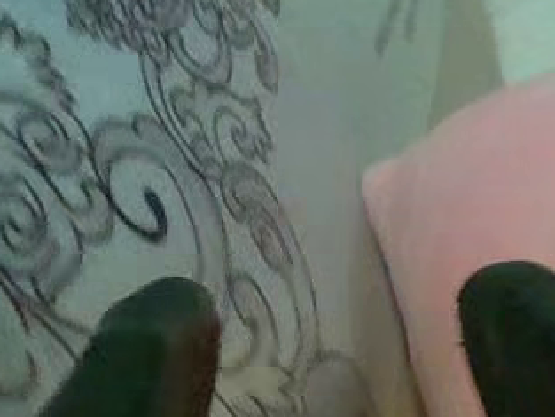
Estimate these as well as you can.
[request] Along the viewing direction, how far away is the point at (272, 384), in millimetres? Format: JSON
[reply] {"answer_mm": 182}
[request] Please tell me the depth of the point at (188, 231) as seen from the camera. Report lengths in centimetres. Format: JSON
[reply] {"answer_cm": 17.4}
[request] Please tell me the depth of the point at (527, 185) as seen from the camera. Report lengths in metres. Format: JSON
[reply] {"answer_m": 0.201}
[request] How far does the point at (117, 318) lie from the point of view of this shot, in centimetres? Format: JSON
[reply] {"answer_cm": 8.5}
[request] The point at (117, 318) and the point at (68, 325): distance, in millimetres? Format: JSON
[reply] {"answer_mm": 51}
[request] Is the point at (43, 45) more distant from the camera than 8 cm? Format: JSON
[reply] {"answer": true}
